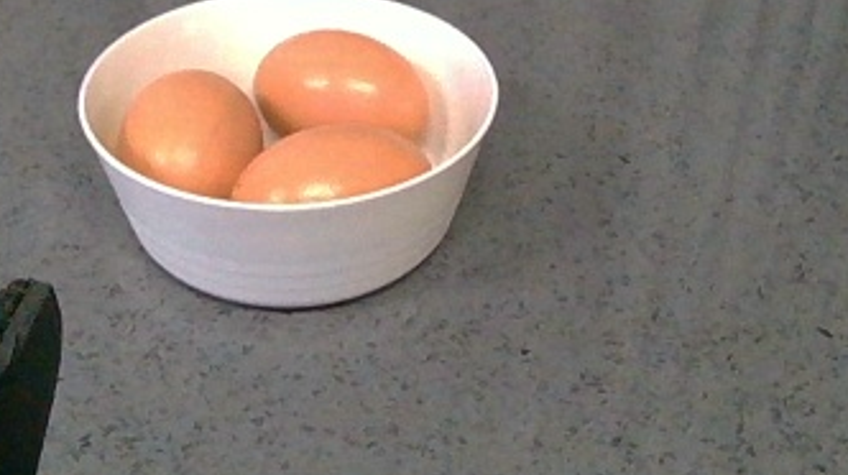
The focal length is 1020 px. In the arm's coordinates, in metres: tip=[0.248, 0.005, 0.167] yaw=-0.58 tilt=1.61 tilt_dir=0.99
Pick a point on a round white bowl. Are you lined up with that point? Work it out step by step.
Round white bowl: pixel (315, 254)
Spot straight below the gripper: below the picture
Gap right in the picture: about -0.024 m
Gap up in the picture: about 0.132 m
Picture right, in the arm's axes = (cos(yaw), sin(yaw)) = (cos(-0.58), sin(-0.58)) = (0.836, -0.548)
Picture up, in the arm's axes = (-sin(yaw), cos(yaw)) = (0.548, 0.836)
Move = gap right * picture right + gap up * picture up = -0.024 * (0.836, -0.548) + 0.132 * (0.548, 0.836) = (0.052, 0.124) m
Goal = tip + move = (0.248, 0.005) + (0.052, 0.124) = (0.300, 0.129) m
Length of the move = sqrt(0.052^2 + 0.124^2) = 0.134 m
Lined up (within 0.02 m)? 0.134 >= 0.02, so no
